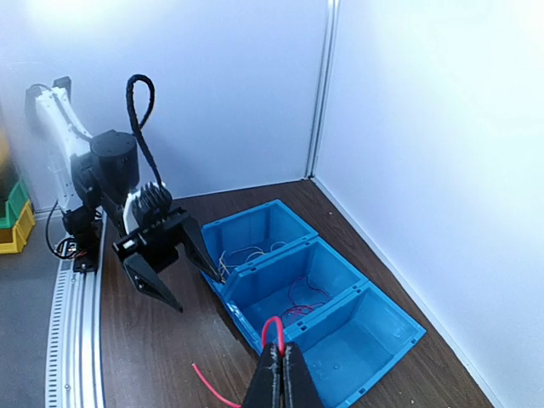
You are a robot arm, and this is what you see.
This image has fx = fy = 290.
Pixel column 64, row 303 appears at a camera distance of 50.8 cm.
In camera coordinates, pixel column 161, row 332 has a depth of 50.8 cm.
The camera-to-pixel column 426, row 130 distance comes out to 56.7 cm.
